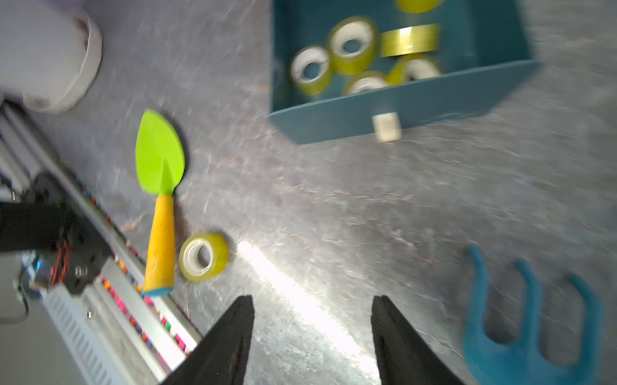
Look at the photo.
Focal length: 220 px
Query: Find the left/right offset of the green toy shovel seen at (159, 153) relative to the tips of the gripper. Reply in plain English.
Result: 191 mm to the left, more or less.
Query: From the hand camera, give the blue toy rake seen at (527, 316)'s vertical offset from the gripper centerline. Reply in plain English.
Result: It's 52 mm down.
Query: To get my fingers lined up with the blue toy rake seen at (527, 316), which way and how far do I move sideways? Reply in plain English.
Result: For the blue toy rake seen at (527, 316): 148 mm to the right.
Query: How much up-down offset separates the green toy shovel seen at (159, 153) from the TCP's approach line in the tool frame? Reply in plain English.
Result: Jog 2 mm up.
